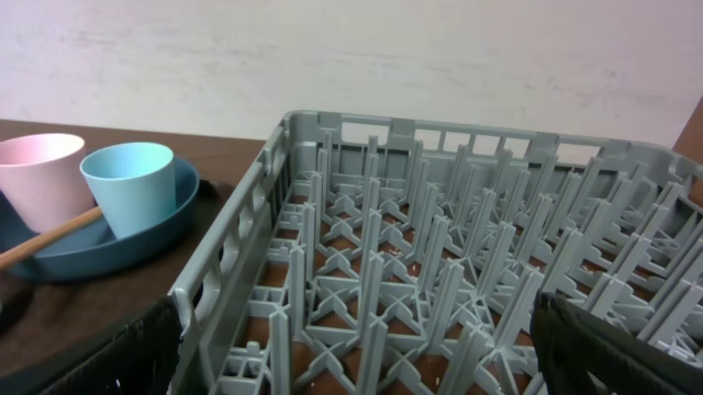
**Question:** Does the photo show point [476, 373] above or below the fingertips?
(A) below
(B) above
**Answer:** A

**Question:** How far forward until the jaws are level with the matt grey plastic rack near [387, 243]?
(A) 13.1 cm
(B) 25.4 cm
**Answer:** B

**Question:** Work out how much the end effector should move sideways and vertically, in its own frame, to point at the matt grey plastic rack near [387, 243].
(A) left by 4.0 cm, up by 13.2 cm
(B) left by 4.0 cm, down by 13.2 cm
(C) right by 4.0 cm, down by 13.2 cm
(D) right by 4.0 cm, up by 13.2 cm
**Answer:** C

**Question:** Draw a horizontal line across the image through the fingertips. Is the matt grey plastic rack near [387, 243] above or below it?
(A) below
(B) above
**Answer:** B

